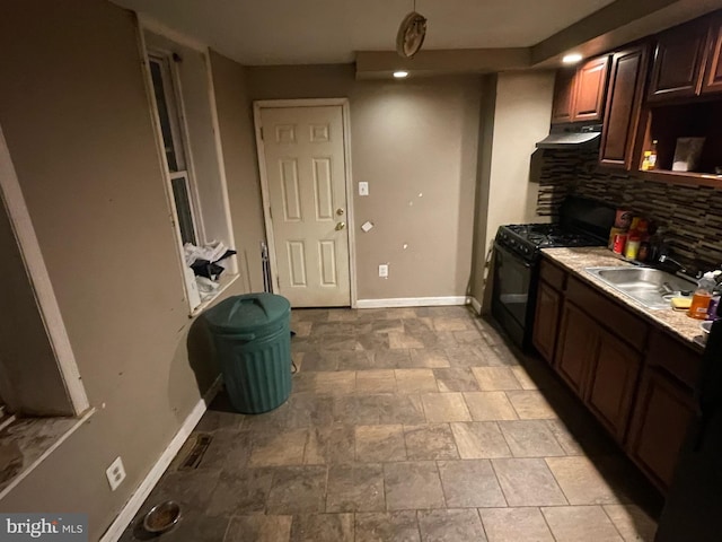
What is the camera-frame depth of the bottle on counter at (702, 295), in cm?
171.2
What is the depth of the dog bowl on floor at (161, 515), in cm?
179.7
